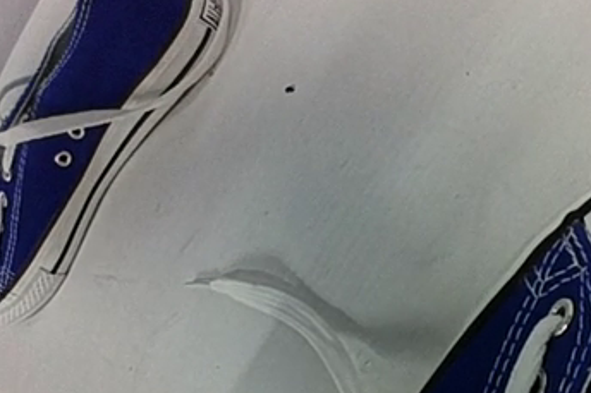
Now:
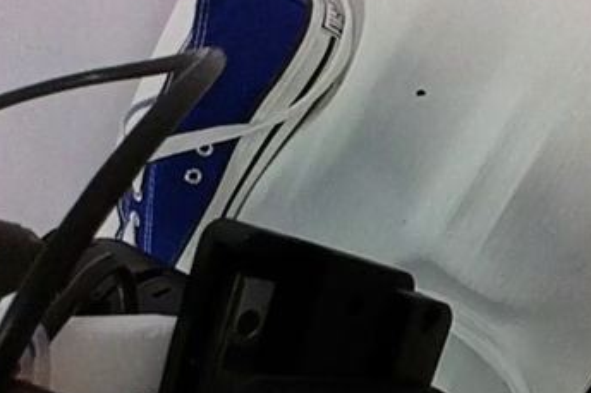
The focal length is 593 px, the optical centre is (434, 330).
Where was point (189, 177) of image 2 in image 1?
[59, 160]
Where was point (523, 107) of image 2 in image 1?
[384, 109]
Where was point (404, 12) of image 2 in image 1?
[280, 10]
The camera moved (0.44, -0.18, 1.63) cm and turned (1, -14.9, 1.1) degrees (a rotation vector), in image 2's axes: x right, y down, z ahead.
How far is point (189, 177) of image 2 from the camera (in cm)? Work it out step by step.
In image 1: (59, 160)
Lens distortion: too large to triangulate
Depth ≈ 27.8 cm
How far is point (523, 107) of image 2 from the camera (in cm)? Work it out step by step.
In image 1: (384, 109)
Lens distortion: too large to triangulate
Depth ≈ 19.4 cm
